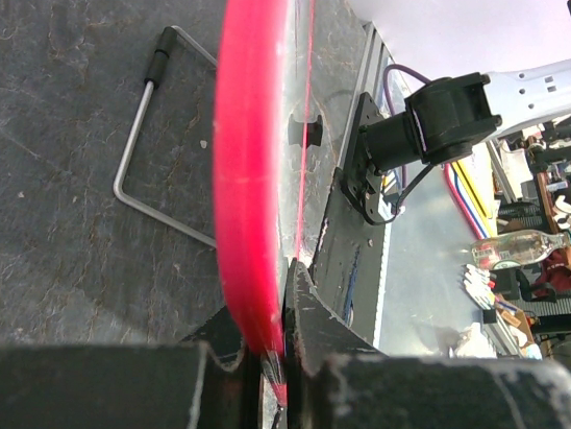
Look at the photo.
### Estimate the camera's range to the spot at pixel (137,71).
0.273 m

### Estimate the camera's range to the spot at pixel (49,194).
0.207 m

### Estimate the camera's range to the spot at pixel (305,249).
0.379 m

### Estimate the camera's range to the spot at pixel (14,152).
0.199 m

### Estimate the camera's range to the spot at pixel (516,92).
0.430 m

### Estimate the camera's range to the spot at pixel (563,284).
3.548 m

